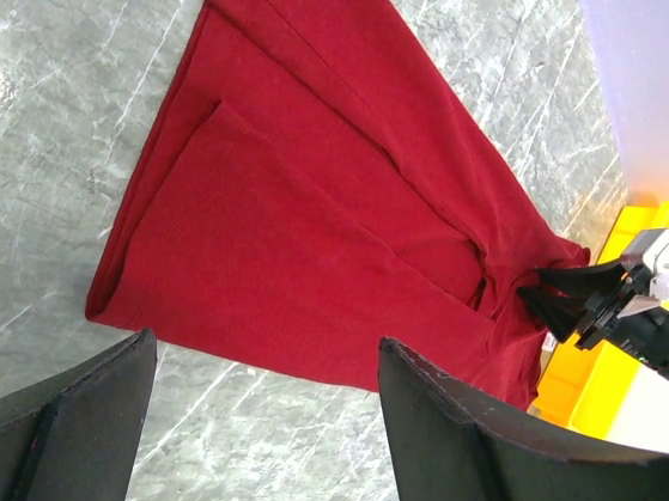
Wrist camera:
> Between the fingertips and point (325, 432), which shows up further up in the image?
the fingertips
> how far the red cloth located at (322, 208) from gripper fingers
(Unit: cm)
19.5 centimetres
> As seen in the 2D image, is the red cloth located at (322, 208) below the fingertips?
no
